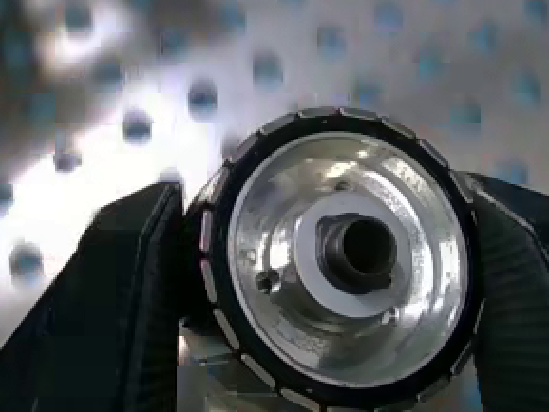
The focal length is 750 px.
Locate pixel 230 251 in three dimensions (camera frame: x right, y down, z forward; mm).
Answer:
(-6, 6, 94)

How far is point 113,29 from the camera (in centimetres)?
15.7

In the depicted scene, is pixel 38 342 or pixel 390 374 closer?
pixel 38 342

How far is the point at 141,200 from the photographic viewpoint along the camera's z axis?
3.73 inches

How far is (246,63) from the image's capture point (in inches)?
6.15

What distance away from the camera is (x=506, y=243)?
0.09 meters

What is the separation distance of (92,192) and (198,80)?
32mm

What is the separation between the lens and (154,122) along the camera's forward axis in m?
0.15

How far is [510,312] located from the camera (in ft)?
0.29

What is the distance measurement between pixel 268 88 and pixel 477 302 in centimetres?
7.3

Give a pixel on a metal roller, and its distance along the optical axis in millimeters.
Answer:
(342,262), 90 millimeters

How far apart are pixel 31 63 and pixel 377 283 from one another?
9.7cm

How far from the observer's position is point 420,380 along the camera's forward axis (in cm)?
9.2

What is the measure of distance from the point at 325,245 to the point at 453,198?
1.9 cm

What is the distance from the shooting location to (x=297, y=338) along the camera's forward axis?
9.3cm

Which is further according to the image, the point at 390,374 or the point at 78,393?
the point at 390,374

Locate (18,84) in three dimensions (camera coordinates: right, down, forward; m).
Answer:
(-0.053, -0.025, 0.152)

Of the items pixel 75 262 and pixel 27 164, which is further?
pixel 27 164
